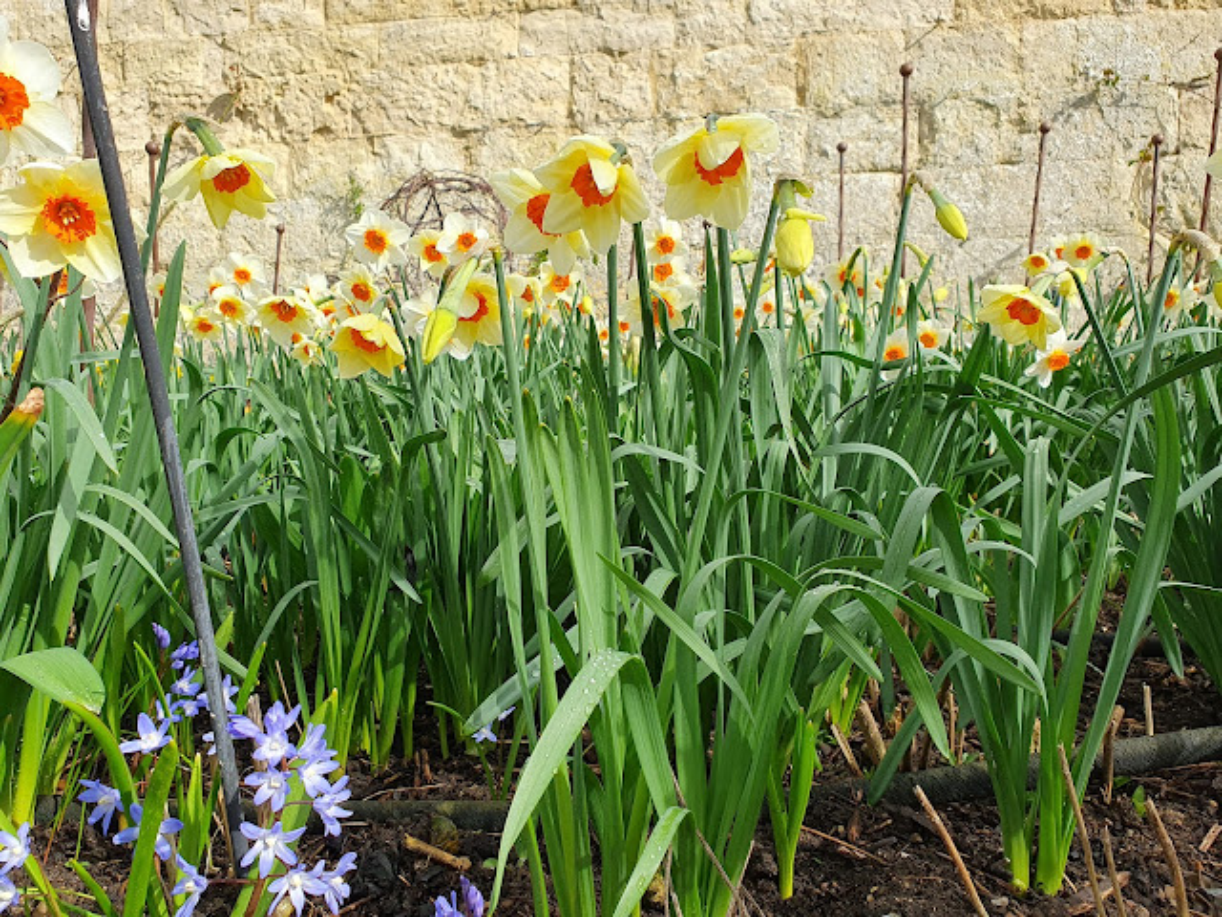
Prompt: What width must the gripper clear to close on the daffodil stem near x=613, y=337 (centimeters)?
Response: For the daffodil stem near x=613, y=337, the width is 0.7 cm.

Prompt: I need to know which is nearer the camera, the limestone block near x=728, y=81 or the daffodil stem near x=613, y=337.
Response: Weighing the limestone block near x=728, y=81 against the daffodil stem near x=613, y=337 for camera distance, the nearer is the daffodil stem.

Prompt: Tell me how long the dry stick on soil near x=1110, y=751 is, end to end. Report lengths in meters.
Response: Lengthwise, the dry stick on soil near x=1110, y=751 comes in at around 0.065 m.

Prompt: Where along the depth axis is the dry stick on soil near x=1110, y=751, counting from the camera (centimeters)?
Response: From the viewpoint of this photo, the dry stick on soil near x=1110, y=751 is 101.4 cm away.

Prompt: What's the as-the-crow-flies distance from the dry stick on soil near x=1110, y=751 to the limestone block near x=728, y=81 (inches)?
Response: The 3D distance between the dry stick on soil near x=1110, y=751 and the limestone block near x=728, y=81 comes to 109.4 in.

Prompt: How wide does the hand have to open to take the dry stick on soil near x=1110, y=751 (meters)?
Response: From the image, the width of the dry stick on soil near x=1110, y=751 is estimated at 0.006 m.

